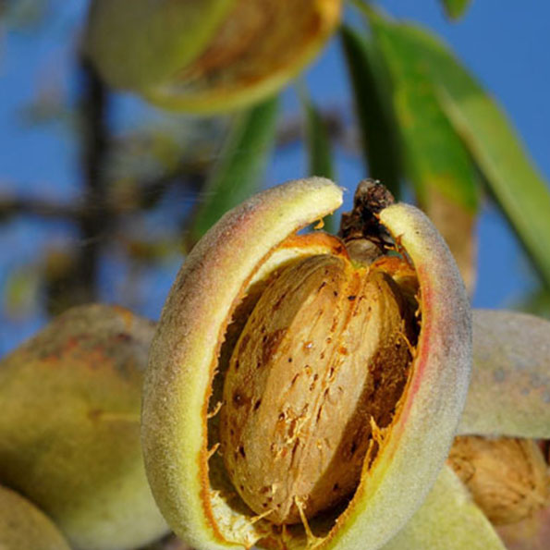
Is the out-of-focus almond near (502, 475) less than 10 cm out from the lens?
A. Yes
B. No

B. No

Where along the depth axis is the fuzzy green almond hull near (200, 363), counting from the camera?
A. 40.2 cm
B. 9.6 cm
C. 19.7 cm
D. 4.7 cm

C. 19.7 cm

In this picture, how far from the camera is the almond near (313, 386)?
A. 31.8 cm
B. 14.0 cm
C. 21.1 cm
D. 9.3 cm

C. 21.1 cm

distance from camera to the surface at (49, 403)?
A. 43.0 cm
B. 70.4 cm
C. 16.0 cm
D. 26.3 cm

D. 26.3 cm

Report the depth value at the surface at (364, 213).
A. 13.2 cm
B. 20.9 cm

B. 20.9 cm

